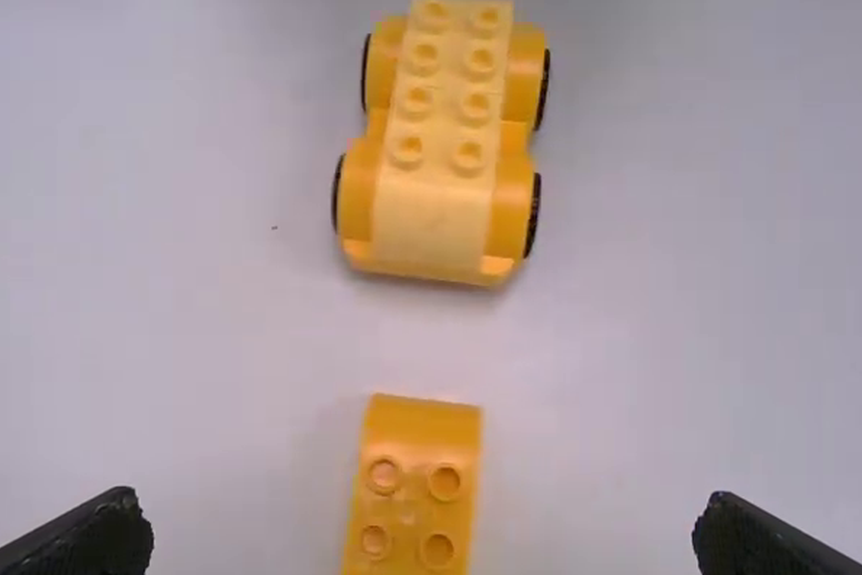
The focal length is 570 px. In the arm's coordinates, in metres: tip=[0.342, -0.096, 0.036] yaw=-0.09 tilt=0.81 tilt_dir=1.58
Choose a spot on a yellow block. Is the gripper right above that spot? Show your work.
Yellow block: pixel (409, 533)
Spot straight below the gripper: (441, 523)
Error right in the picture ~ -0.008 m
Error up in the picture ~ -0.002 m
Picture right, in the arm's axes = (cos(yaw), sin(yaw)) = (cos(-0.09), sin(-0.09)) = (0.996, -0.090)
Picture up, in the arm's axes = (-sin(yaw), cos(yaw)) = (0.090, 0.996)
Move = error right * picture right + error up * picture up = -0.008 * (0.996, -0.090) + (-0.002) * (0.090, 0.996) = (-0.008, -0.001) m
Goal = tip + move = (0.342, -0.096) + (-0.008, -0.001) = (0.334, -0.097) m
Distance to move = sqrt((-0.008)**2 + (-0.001)**2) = 0.008 m
Lined up (within 0.02 m)? 0.008 < 0.02, so yes
